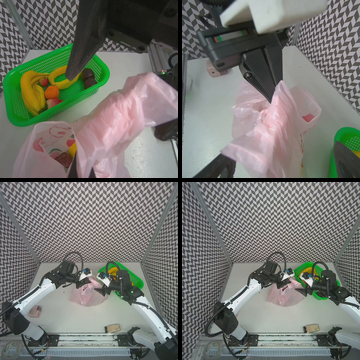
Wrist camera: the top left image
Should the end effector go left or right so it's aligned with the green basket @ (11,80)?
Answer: Left
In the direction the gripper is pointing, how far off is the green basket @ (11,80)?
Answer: Roughly 33.3 cm
